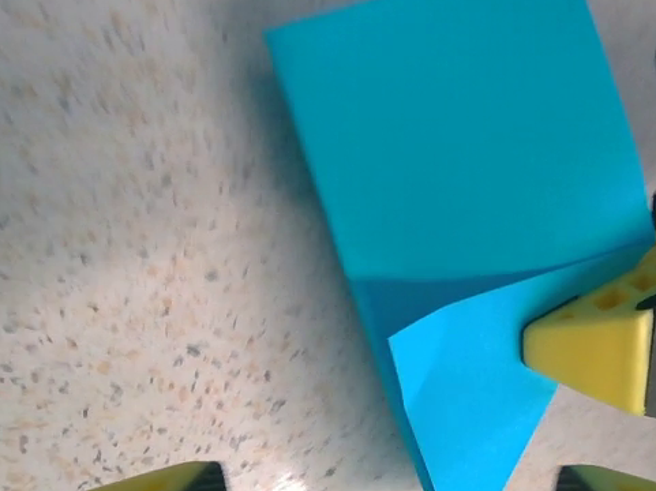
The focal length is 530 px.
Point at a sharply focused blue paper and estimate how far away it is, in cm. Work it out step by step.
Location: (468, 142)
Edge pixels: (357, 304), (645, 206)
Size in pixels = sqrt((645 - 357)^2 + (304 - 206)^2) = 304 px
Actual size: about 9.5 cm
Distance = focal length * actual size / size in pixels = 530 * 9.5 / 304 = 16.6 cm
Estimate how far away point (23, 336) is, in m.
0.152
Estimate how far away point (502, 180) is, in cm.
16.4
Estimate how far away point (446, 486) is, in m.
0.176
